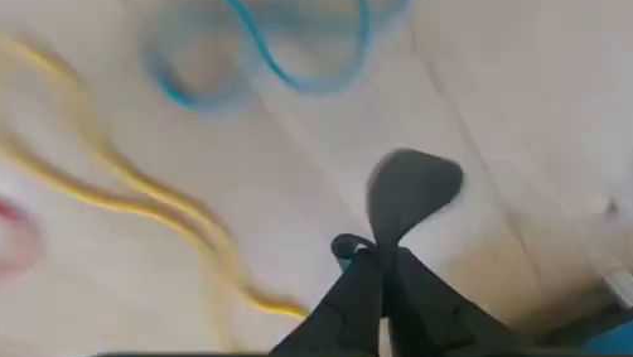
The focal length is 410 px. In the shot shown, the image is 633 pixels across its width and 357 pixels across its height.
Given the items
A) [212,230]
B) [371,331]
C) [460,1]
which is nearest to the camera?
[371,331]

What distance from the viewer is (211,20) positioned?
113 mm

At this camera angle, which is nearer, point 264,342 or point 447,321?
point 447,321

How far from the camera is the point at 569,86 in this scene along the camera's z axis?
127mm

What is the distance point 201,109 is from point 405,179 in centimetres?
7.0

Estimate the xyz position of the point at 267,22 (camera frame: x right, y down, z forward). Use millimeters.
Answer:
(-13, -42, 113)

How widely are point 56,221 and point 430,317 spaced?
5.08 inches

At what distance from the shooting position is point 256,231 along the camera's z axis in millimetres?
147

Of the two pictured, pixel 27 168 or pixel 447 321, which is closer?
pixel 447 321

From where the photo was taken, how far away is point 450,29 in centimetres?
11.7

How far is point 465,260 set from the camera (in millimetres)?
160

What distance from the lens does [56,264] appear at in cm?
14.8

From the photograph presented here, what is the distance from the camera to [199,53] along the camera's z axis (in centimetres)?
11.6

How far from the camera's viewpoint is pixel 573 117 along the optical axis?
13.3cm

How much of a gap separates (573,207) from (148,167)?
0.15 meters

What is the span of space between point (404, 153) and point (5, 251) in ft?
0.46

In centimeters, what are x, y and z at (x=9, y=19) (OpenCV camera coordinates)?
(-7.8, -4.0, 10.9)

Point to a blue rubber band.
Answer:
(348,245)
